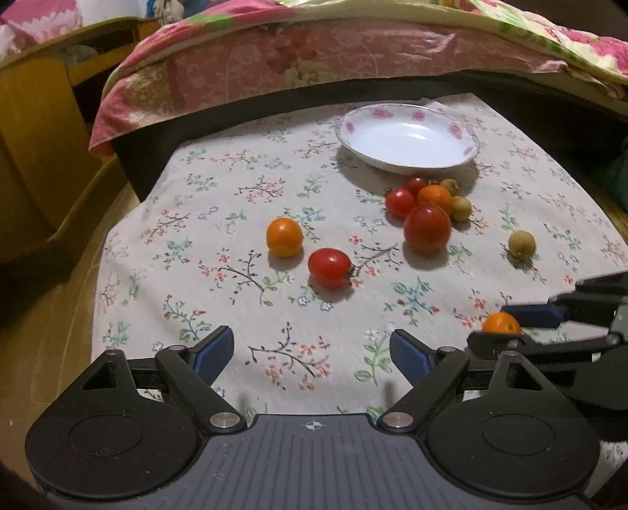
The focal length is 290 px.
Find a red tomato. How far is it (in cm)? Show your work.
Pixel: (330, 266)
Endpoints: (308, 261), (351, 274)
Apparent size = √((351 - 308)² + (274 - 261)²) = 45 px
True size ≈ 3.4 cm
Depth = focal length · true size / apparent size = 290 · 3.4 / 45 = 21.9 cm
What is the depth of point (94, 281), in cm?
62.1
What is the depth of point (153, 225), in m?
0.298
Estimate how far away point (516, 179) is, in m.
0.298
